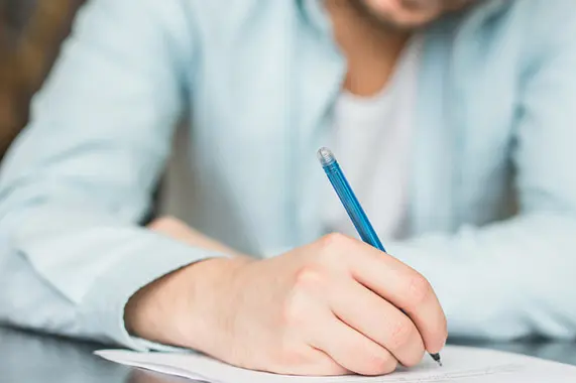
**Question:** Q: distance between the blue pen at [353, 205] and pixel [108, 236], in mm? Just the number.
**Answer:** 190

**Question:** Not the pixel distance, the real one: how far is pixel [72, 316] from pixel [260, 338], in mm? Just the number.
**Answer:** 162

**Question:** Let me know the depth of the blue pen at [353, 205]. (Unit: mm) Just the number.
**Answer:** 669

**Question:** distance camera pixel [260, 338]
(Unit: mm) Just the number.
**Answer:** 659

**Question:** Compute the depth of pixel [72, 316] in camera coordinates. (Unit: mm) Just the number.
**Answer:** 767

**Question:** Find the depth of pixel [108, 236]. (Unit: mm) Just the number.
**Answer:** 783

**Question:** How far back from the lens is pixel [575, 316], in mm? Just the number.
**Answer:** 871

